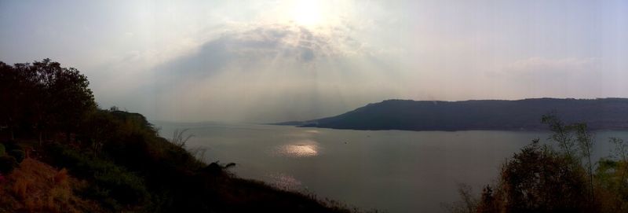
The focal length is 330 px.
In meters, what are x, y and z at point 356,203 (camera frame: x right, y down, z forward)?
(5.43, 12.36, 42.09)

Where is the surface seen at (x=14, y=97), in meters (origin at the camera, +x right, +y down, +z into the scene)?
(-17.87, -0.56, 19.78)

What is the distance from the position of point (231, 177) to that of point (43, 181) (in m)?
26.2

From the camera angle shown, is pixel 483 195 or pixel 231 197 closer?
pixel 483 195

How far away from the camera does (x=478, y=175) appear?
63.9 m

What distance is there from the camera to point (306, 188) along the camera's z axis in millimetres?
50281

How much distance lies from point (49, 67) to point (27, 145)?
5.22m

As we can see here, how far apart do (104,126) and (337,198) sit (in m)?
28.9

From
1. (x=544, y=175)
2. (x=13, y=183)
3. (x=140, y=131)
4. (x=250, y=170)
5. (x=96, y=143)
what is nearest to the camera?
(x=13, y=183)

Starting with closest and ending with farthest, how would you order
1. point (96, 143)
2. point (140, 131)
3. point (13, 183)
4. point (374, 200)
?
point (13, 183) < point (96, 143) < point (140, 131) < point (374, 200)

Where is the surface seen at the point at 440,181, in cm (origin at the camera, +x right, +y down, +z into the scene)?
(2288, 1346, 5984)

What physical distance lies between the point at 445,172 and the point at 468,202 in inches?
1824

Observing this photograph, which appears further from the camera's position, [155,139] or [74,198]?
[155,139]

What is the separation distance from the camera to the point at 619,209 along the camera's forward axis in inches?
750

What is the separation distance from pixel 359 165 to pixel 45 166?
66.3 m

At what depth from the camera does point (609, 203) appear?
18.6m

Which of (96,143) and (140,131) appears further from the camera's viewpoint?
(140,131)

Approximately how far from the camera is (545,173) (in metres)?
18.6

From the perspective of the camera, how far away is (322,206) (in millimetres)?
32656

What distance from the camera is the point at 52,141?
76.3ft

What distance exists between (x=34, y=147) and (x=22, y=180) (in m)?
9.70

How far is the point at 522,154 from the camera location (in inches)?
756

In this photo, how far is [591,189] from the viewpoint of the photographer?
62.5ft
